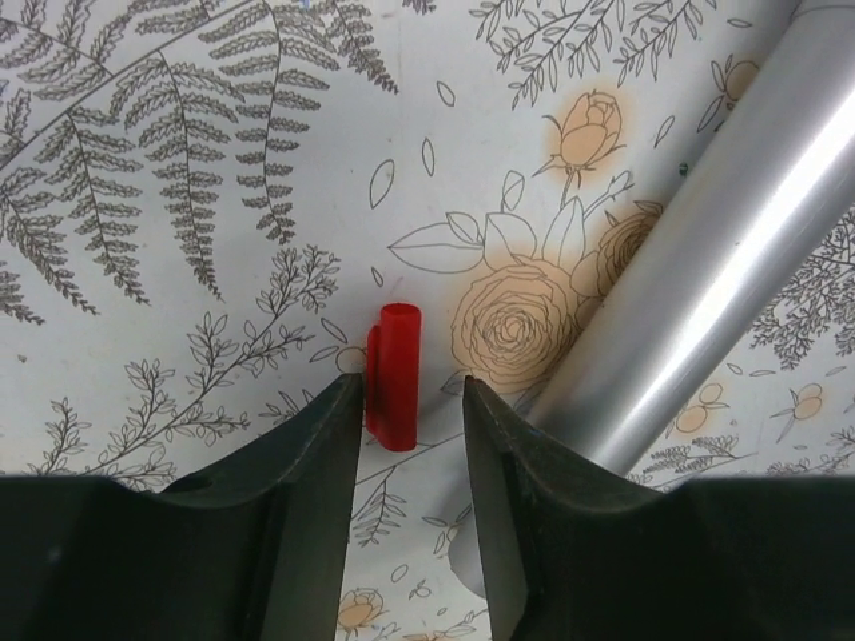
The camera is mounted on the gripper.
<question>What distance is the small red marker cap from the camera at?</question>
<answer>roughly 5.4 in</answer>
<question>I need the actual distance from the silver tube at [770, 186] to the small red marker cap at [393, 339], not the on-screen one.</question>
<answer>roughly 3.7 in</answer>
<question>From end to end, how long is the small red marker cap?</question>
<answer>roughly 1.7 in</answer>
